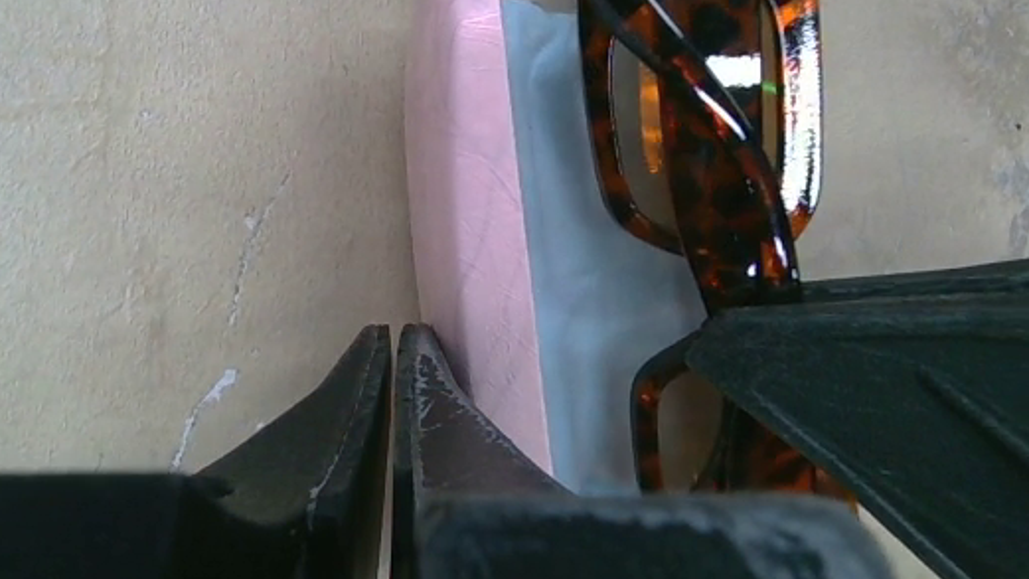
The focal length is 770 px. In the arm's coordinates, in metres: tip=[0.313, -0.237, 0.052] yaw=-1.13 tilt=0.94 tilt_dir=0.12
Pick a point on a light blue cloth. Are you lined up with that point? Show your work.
Light blue cloth: at (615, 299)
Where the gripper would land if lowered straight down: (339, 322)
Offset right in the image ≈ 0.061 m
Offset up in the image ≈ 0.005 m
Image right, in the arm's axes = (cos(yaw), sin(yaw)) = (cos(-1.13), sin(-1.13)) = (0.427, -0.904)
Image up, in the arm's axes = (-sin(yaw), cos(yaw)) = (0.904, 0.427)
Move = offset right × image right + offset up × image up = 0.061 × (0.427, -0.904) + 0.005 × (0.904, 0.427) = (0.031, -0.053) m
New position = tip + move = (0.313, -0.237) + (0.031, -0.053) = (0.344, -0.290) m
Length of the move = √(0.031² + (-0.053)²) = 0.061 m
Lined up (within 0.02 m)? 0.061 ≥ 0.02, so no
